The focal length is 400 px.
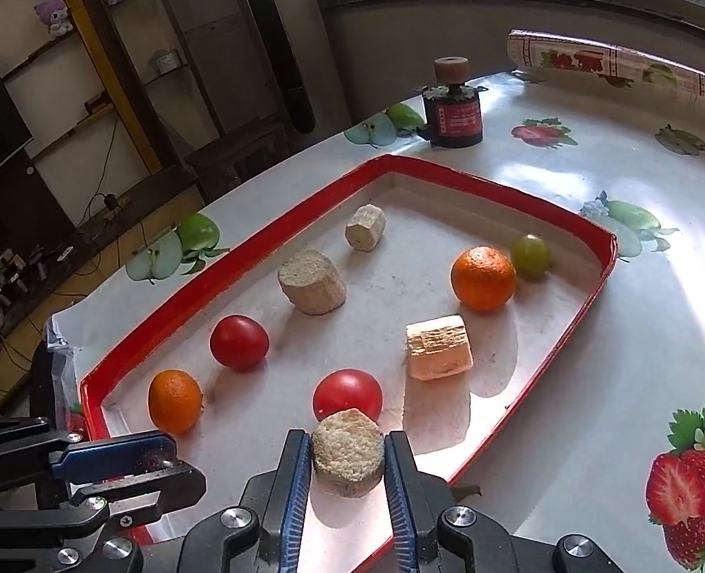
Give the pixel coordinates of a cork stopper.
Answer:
[452,70]

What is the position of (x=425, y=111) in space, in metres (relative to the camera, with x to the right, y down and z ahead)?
(0.074, -0.180, 0.374)

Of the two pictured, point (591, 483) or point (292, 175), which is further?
point (292, 175)

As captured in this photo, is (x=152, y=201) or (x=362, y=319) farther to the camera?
(x=152, y=201)

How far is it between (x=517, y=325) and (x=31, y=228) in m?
2.176

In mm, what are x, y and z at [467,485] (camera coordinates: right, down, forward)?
(52, 86, 153)

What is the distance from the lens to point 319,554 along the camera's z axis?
0.142m

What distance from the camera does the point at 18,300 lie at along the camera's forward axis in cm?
138.0

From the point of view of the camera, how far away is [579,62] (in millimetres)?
397

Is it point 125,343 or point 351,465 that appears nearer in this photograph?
point 351,465

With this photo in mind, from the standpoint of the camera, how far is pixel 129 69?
147.1 cm

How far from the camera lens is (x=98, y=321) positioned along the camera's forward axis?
293 millimetres

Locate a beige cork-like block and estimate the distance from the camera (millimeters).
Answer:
(348, 458), 107 millimeters

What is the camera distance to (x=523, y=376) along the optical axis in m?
0.183

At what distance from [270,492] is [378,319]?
15.5 centimetres

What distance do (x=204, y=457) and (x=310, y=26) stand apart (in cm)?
198.3

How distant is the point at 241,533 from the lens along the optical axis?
0.067 metres

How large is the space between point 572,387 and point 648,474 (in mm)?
61

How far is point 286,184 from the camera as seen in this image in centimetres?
36.7
